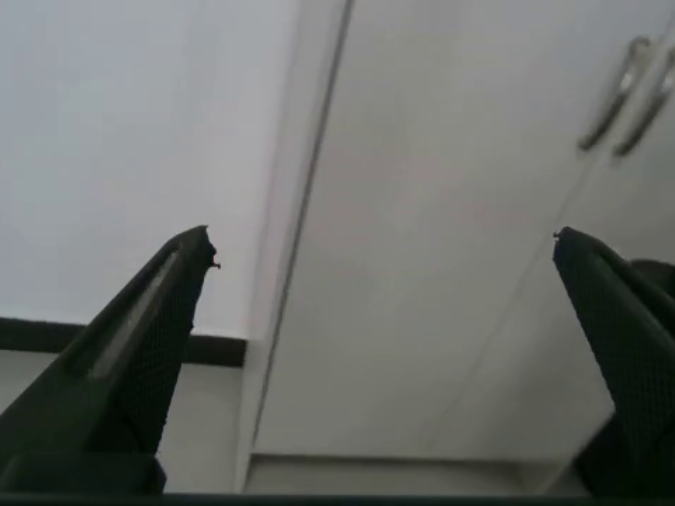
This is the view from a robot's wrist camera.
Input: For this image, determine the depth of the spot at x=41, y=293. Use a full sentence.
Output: Seen from the camera, the spot at x=41, y=293 lies at a depth of 0.523m.
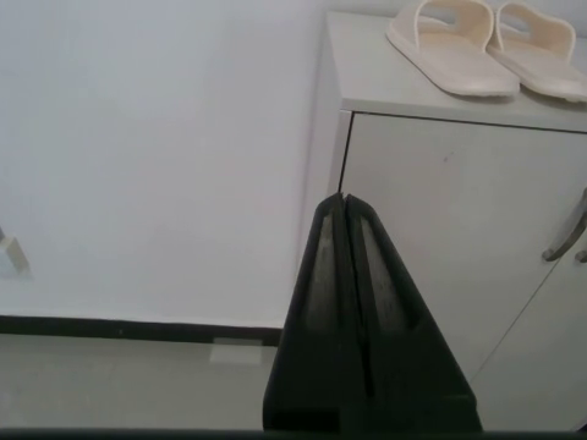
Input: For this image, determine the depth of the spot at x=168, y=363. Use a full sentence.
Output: Seen from the camera, the spot at x=168, y=363 lies at a depth of 0.634m.
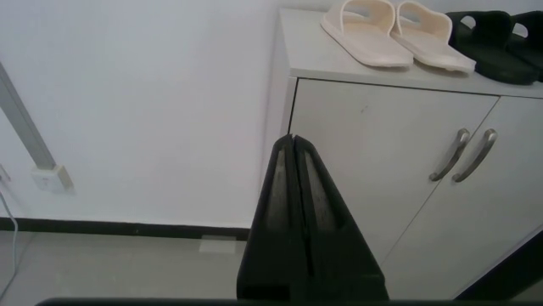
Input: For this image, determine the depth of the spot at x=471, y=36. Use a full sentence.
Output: Seen from the camera, the spot at x=471, y=36 lies at a depth of 0.277m.
